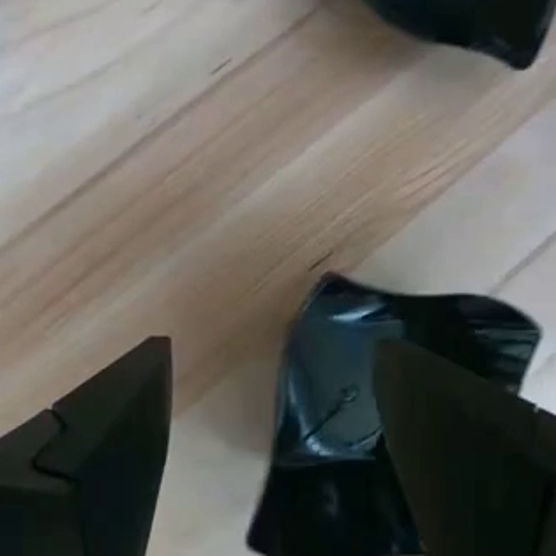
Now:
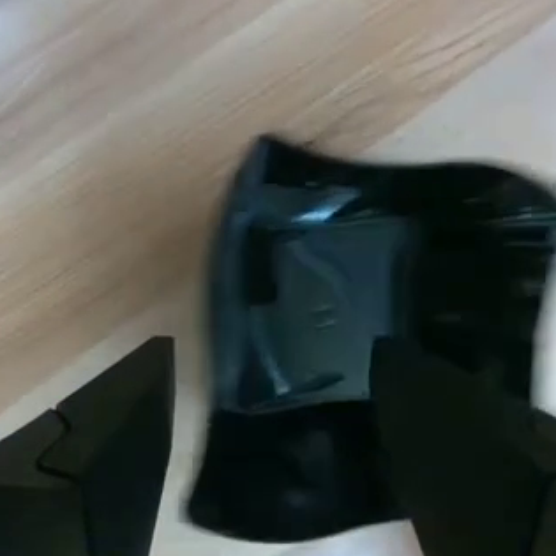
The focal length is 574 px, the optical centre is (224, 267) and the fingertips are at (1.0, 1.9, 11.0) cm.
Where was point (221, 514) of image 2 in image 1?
[271, 543]
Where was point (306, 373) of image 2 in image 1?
[333, 437]
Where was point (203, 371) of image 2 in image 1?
[268, 441]
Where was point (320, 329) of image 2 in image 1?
[346, 402]
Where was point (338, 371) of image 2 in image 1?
[357, 437]
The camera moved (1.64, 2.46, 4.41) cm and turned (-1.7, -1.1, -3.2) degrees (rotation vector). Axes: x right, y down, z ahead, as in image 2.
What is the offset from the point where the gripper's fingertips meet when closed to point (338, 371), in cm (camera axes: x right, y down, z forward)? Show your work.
Same point in image 1: (357, 437)
Lens distortion: small
With the camera's turn undone = (357, 437) rotated by (1.7, 1.1, 3.2) degrees = (358, 427)
Disparity in y = 427 - 371 = 56 px
Pixels from centre = 427 - 267 = 160 px
Depth = (focal length · move down - pixels from centre · move ahead) / disparity = (574 · 2.46 - 160 · 4.41) / 56 = (1412.04 - 705.6) / 56 = 706.44 / 56 = 12.6 cm
Right of the camera = (x - centre x) · depth / focal length = (338 - 224) · 12.6 / 574 = 2.5 cm
Down from the camera = (y - centre y) · depth / focal length = (371 - 267) · 12.6 / 574 = 2.3 cm
Offset = (right, down, depth) - fingertips = (2.5, 2.3, 12.6) - (1.0, 1.9, 11.0) = (1.5, 0.4, 1.6) cm
If I closed now, would that point be between the fingertips? maybe
